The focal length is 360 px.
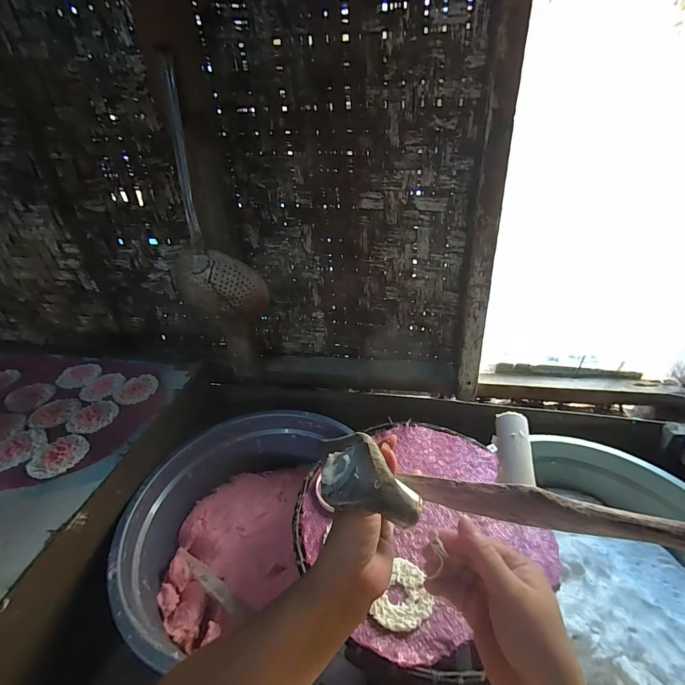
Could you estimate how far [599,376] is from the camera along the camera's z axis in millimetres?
802

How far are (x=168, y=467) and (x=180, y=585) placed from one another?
0.186 metres

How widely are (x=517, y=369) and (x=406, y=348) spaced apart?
259 mm

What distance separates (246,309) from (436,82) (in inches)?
20.91

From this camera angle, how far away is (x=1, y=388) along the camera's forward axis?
73.0cm

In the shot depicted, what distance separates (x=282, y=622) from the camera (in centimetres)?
27.5

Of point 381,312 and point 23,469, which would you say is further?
point 381,312

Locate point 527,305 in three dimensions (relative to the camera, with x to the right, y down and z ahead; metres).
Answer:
(0.433, -0.086, 0.840)

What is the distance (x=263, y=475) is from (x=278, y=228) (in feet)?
1.745

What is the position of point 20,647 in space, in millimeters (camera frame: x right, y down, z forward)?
(-373, 353, 415)

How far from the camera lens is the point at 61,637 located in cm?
46.1

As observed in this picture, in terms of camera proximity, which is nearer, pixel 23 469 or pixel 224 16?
pixel 23 469

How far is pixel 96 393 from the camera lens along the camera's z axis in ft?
2.294

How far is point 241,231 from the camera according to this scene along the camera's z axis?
810 millimetres

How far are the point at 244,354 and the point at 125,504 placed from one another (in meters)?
0.367

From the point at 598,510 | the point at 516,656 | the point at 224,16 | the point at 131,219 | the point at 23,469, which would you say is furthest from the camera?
the point at 131,219

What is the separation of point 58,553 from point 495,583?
0.525 meters

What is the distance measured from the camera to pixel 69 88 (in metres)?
0.682

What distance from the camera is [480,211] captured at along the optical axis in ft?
2.057

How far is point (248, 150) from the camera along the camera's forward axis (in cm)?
72.1

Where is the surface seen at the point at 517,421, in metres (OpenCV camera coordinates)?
(0.187, 0.084, 0.384)

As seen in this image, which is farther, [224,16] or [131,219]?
[131,219]

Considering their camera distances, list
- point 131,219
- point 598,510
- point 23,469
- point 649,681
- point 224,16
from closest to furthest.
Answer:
1. point 598,510
2. point 649,681
3. point 23,469
4. point 224,16
5. point 131,219
